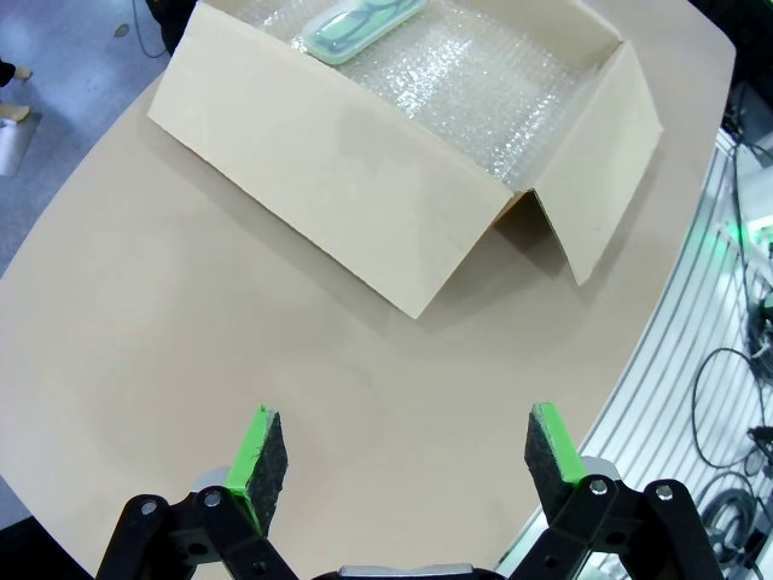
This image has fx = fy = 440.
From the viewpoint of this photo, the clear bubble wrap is 42.9 cm away.
